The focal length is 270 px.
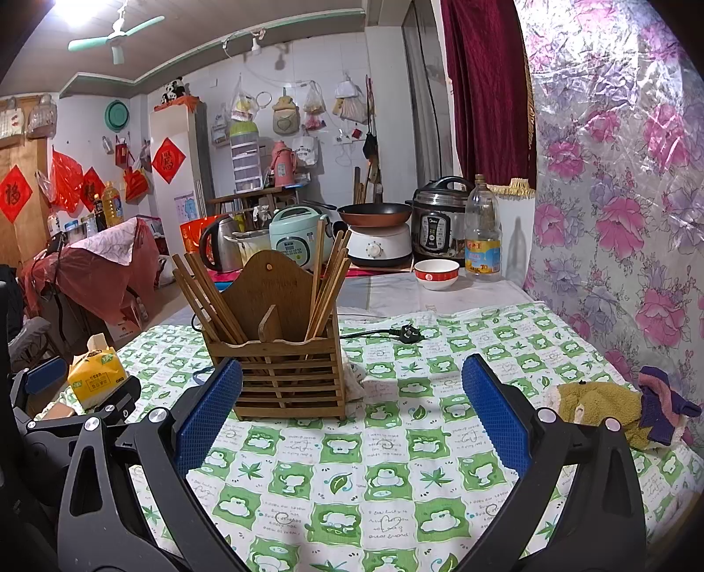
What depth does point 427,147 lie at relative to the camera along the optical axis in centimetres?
203.5

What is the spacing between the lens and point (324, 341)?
0.259 meters

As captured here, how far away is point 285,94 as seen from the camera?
197.1 cm

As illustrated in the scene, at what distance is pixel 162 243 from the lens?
2289 mm

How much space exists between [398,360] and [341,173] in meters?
2.179

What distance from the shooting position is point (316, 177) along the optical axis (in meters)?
2.293

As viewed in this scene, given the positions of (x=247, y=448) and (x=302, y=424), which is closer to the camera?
(x=247, y=448)

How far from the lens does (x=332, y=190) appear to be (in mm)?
2344

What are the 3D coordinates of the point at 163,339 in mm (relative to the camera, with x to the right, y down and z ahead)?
(-444, 134, 514)

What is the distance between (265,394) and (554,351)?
431mm

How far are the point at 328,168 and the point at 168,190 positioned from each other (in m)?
1.535

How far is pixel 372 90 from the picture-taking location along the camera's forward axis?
1.808 metres

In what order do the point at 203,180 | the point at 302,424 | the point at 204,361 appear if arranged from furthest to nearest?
the point at 203,180 → the point at 204,361 → the point at 302,424

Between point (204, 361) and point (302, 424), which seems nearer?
point (302, 424)

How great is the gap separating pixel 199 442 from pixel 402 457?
0.226 meters

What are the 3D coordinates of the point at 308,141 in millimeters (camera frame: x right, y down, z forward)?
(-382, -1209, 2091)

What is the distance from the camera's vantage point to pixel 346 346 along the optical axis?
451mm

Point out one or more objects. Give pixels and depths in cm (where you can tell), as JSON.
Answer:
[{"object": "bowl", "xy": [436, 273], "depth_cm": 64.3}, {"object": "green-and-white tablecloth", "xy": [396, 461], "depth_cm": 22.3}, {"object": "slatted wooden utensil holder", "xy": [286, 374], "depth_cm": 27.3}, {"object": "yellow tissue pack", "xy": [94, 374]}, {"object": "oil bottle", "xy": [482, 232], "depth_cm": 67.5}, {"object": "knitted cloth", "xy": [616, 404]}]
